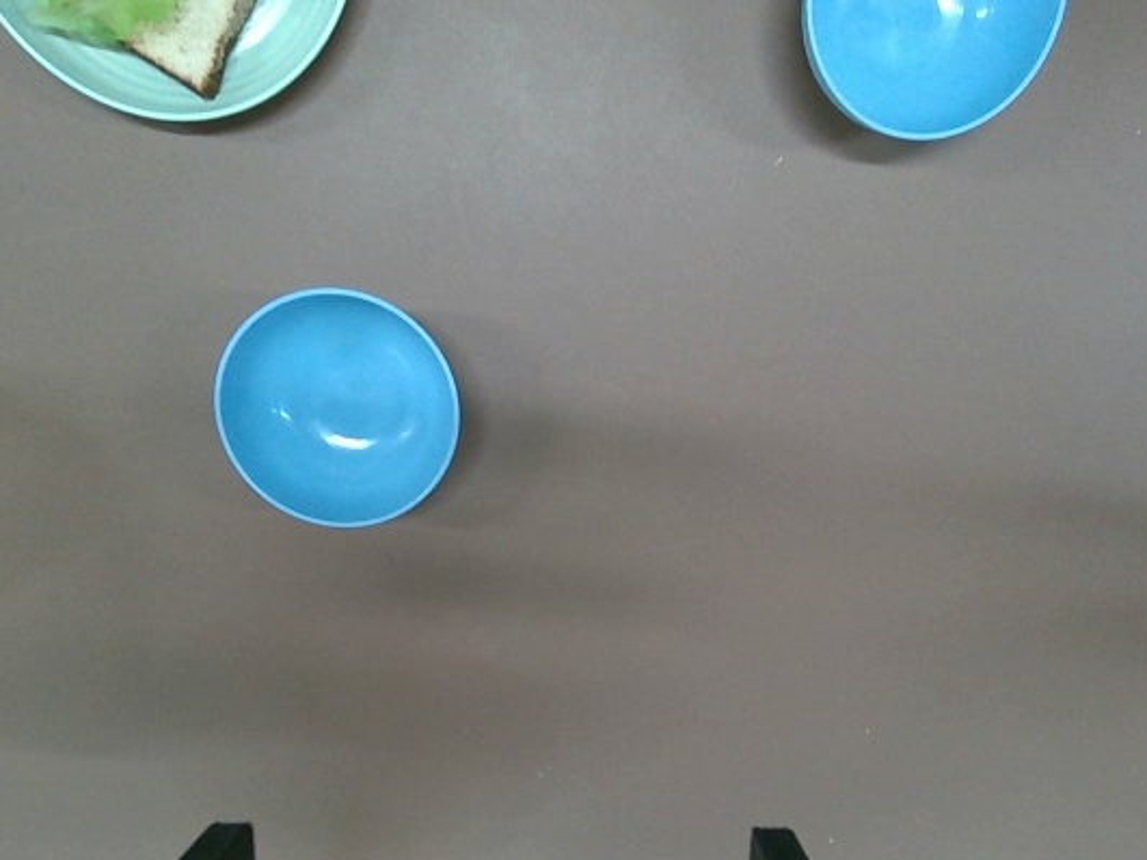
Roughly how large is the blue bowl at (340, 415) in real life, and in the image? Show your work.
Physical span ~ 13.3 cm
Edges: (217, 407), (459, 407)
Apparent span = 459 - 217 = 242 px
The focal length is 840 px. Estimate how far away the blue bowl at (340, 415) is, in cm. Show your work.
Distance from the camera = focal length * physical span / apparent span = 840 * 13.3 / 242 = 46.2 cm
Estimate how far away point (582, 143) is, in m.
0.473
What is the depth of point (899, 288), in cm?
50.9
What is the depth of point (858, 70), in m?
0.454
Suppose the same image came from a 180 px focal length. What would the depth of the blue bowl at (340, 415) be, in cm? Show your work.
Distance from the camera = focal length * physical span / apparent span = 180 * 13.3 / 242 = 9.9 cm
